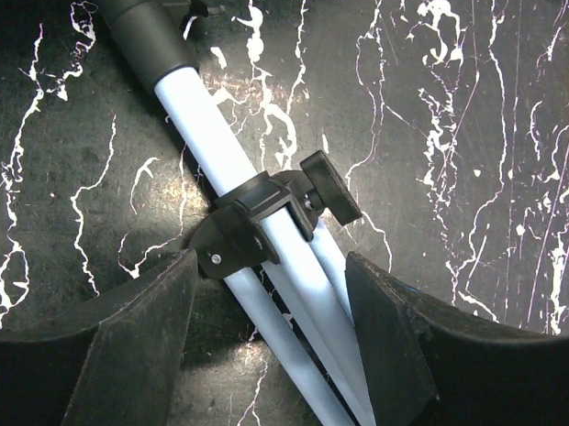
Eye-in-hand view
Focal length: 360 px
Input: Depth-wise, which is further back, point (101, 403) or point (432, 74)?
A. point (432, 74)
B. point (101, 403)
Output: A. point (432, 74)
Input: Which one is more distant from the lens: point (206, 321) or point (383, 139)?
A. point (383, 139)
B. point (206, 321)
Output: A. point (383, 139)
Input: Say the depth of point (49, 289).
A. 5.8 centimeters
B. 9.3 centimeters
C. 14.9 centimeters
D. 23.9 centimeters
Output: C. 14.9 centimeters
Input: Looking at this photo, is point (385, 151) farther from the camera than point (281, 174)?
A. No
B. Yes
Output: B. Yes
